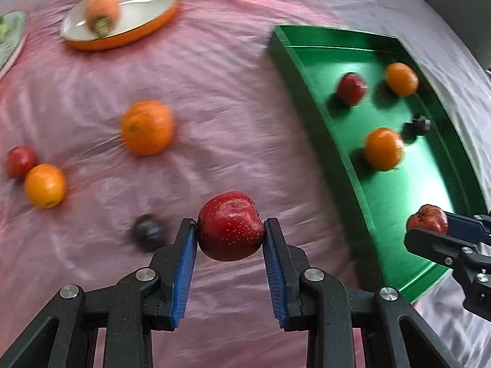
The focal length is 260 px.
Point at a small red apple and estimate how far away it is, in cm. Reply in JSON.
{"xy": [231, 231], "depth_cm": 10.8}
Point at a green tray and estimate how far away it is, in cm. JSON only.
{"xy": [375, 203], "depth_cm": 21.0}
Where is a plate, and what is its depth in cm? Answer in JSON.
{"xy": [148, 1], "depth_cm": 30.8}
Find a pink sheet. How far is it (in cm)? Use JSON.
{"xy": [78, 105], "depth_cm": 22.1}
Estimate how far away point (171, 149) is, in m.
0.212
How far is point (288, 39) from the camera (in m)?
0.269
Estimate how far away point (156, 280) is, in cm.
7.7
